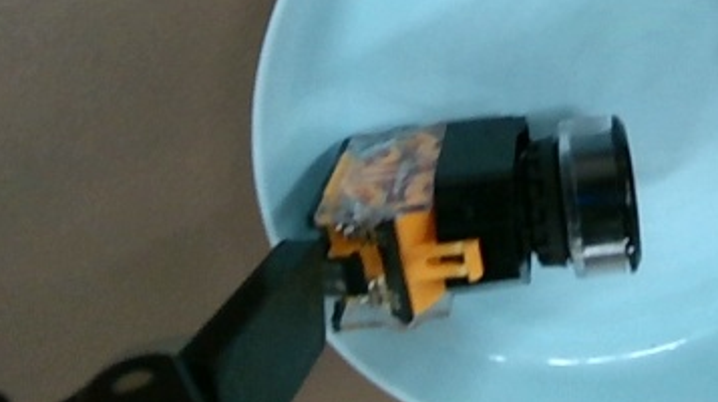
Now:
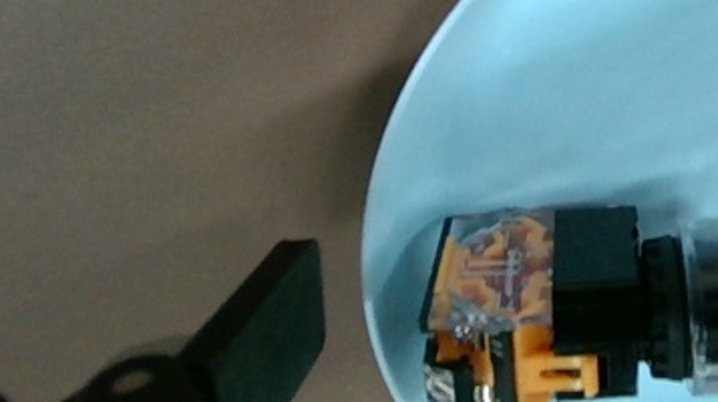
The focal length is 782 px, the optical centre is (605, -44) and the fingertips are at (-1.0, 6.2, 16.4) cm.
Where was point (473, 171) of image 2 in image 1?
[368, 92]
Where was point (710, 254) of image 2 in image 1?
[584, 146]
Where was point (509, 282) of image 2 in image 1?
[398, 183]
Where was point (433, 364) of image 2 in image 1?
[326, 261]
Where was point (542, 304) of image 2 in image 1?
[423, 196]
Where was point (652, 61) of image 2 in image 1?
out of view
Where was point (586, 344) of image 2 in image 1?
[467, 230]
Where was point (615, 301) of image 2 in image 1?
[493, 191]
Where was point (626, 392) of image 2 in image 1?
[511, 277]
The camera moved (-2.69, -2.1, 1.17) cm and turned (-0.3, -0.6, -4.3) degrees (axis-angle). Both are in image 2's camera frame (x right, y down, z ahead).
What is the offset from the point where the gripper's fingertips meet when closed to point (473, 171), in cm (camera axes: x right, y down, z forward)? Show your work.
In image 1: (368, 92)
Lens distortion: small
With the camera's turn undone = (368, 92) rotated by (0.3, 0.6, 4.3) degrees = (368, 70)
Shift in x = 368 − 473 = -105 px
Pixels from centre = 368 − 605 = -237 px
Depth = (focal length × move right − pixels from centre × move ahead) / shift = (782 × (-2.69) − (-237) × 1.17) / (-105) = (-2103.58 − (-277.29)) / (-105) = -1826.29 / (-105) = 17.4 cm
Right of the camera = (x − centre x) × depth / focal length = (473 − 605) × 17.4 / 782 = -2.9 cm
Down from the camera = (y − centre y) × depth / focal length = (171 − (-44)) × 17.4 / 782 = 4.8 cm
Offset = (right, down, depth) − fingertips = (-2.9, 4.8, 17.4) − (-1.0, 6.2, 16.4) = (-1.9, -1.4, 1.0) cm
Between the fingers? maybe
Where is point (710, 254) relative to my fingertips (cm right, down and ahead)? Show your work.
In image 1: (584, 146)
Lens distortion: small
With the camera's turn undone = (584, 146) rotated by (0.3, 0.6, 4.3) degrees = (578, 140)
Shift in x = 578 − 710 = -132 px
Pixels from centre = 578 − 605 = -27 px
Depth = (focal length × move right − pixels from centre × move ahead) / shift = (782 × (-2.69) − (-27) × 1.17) / (-132) = (-2103.58 − (-31.59)) / (-132) = -2071.99 / (-132) = 15.7 cm
Right of the camera = (x − centre x) × depth / focal length = (710 − 605) × 15.7 / 782 = 2.1 cm
Down from the camera = (y − centre y) × depth / focal length = (254 − (-44)) × 15.7 / 782 = 6.0 cm
Offset = (right, down, depth) − fingertips = (2.1, 6.0, 15.7) − (-1.0, 6.2, 16.4) = (3.1, -0.2, -0.7) cm
Between the fingers? maybe
